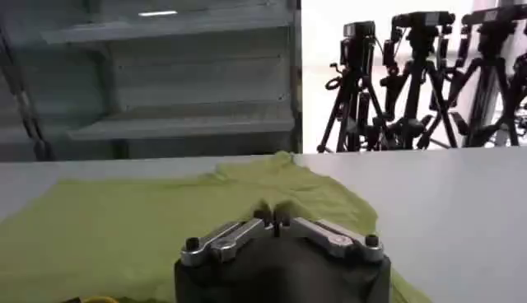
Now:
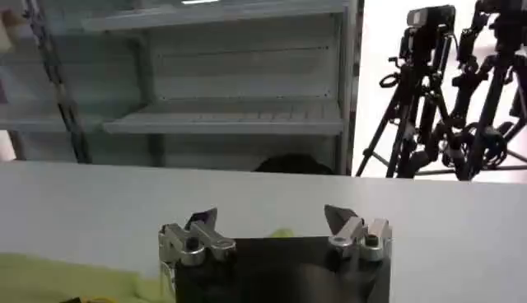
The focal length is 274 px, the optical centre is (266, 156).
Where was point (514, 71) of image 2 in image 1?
[426, 73]
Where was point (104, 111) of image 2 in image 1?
[69, 120]
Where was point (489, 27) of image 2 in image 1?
[406, 38]
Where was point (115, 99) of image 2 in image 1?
[79, 108]
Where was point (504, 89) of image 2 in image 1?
[421, 88]
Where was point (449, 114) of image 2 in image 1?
[382, 109]
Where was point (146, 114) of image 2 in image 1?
[111, 122]
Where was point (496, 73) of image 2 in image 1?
[413, 75]
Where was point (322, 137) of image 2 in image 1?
[278, 135]
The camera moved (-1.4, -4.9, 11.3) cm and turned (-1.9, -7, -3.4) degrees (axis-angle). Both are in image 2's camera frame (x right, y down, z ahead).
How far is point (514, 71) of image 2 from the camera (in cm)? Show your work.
In image 1: (426, 73)
Lens distortion: small
Without the rotation = (426, 73) rotated by (1.9, 7, 3.4) degrees = (482, 67)
Shift in x = 482 - 514 = -32 px
Pixels from centre = 482 - 266 = 216 px
Depth = (focal length * move right - pixels from centre * move ahead) / shift = (274 * (-1.4) - 216 * 11.3) / (-32) = (-383.6 - 2440.8) / (-32) = -2824.4 / (-32) = 88.3 cm
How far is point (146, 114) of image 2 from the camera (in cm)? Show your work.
In image 1: (111, 122)
Lens distortion: small
Without the rotation = (111, 122) rotated by (1.9, 7, 3.4) degrees = (154, 107)
Shift in x = 154 - 146 = 8 px, too small to triangulate
Depth by eye: about 114.7 cm
